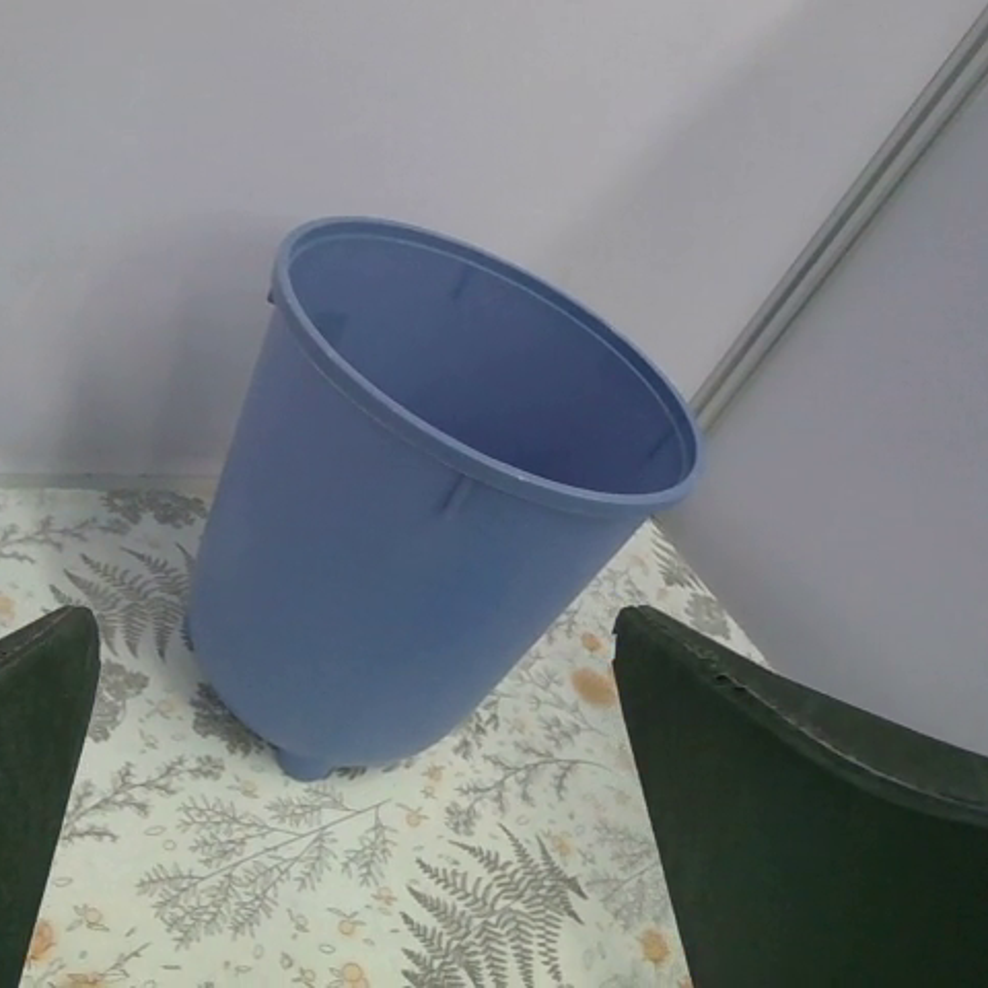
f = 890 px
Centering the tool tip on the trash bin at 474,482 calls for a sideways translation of 4.5 cm right.
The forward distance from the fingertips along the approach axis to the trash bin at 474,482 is 16.5 cm.
